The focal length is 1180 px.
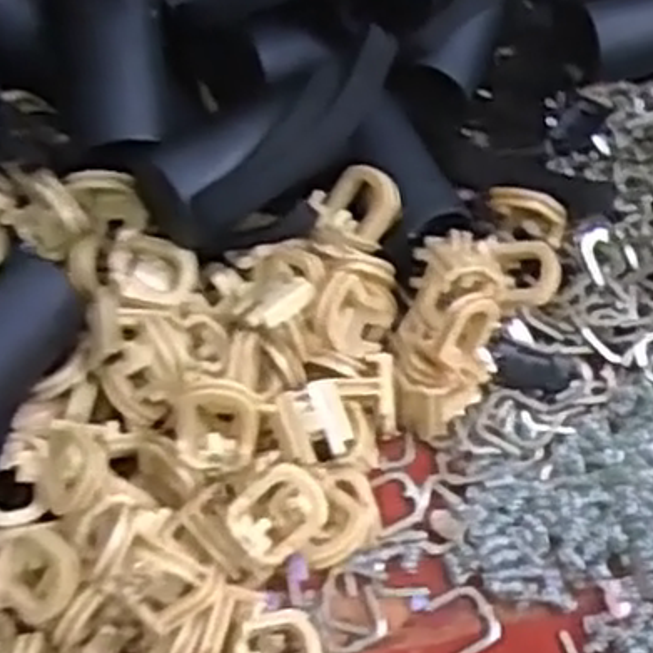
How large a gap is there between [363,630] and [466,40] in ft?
0.627

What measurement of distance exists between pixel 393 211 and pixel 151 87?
0.083 meters

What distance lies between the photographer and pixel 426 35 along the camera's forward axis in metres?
0.382

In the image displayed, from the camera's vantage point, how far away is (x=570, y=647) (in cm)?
33.6

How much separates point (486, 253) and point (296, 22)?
97 millimetres

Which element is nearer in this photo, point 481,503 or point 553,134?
point 481,503

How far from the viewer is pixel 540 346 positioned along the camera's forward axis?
1.223 ft

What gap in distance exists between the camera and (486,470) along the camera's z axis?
14.09 inches

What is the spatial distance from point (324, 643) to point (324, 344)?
85 mm

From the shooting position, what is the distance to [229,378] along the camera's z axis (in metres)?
0.338

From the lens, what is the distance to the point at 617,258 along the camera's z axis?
1.240 feet

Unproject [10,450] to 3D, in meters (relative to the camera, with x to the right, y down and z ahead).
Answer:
(-0.087, 0.034, 0.338)

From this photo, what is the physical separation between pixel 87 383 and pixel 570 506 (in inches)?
5.68

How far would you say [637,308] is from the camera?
0.374 m

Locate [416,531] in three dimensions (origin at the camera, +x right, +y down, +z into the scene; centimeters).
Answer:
(2.7, 6.1, 35.4)

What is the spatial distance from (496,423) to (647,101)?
134mm

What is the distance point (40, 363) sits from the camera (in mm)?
342

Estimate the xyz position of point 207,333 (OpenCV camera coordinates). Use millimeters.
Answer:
(-34, 2, 350)

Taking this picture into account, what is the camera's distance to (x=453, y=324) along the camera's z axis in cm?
34.8

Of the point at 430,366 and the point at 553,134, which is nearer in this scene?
the point at 430,366
